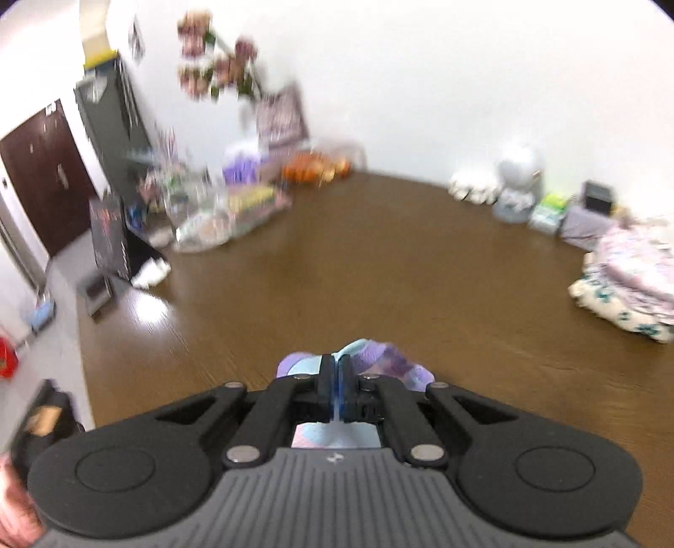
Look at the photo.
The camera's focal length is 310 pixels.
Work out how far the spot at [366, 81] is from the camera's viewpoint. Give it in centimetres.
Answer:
61.5 centimetres.
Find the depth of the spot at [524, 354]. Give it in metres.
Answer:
0.310 metres.
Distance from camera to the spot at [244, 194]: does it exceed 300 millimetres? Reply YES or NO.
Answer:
YES.
